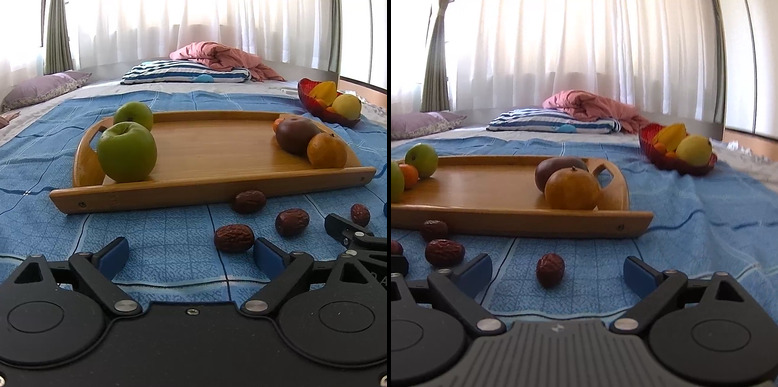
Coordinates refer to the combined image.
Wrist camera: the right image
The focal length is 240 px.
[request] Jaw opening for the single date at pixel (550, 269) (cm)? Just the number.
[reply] 1.9
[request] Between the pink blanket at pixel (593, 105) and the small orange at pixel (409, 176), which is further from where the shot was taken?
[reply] pink blanket
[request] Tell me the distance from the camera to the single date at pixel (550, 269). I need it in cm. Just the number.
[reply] 14.7
